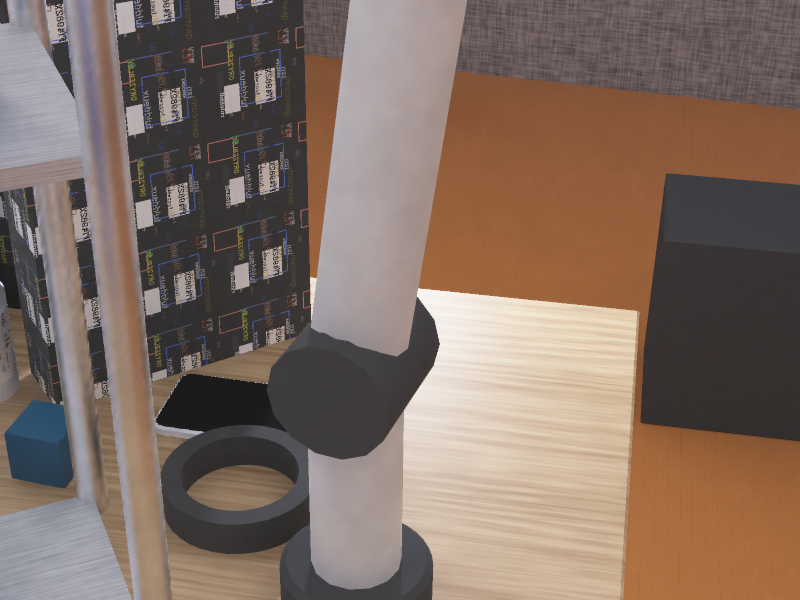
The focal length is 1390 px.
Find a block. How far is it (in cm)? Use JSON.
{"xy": [40, 445], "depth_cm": 90.0}
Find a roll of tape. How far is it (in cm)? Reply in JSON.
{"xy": [243, 523], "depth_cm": 85.2}
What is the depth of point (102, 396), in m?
1.002
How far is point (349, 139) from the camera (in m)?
0.644
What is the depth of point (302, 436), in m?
0.728
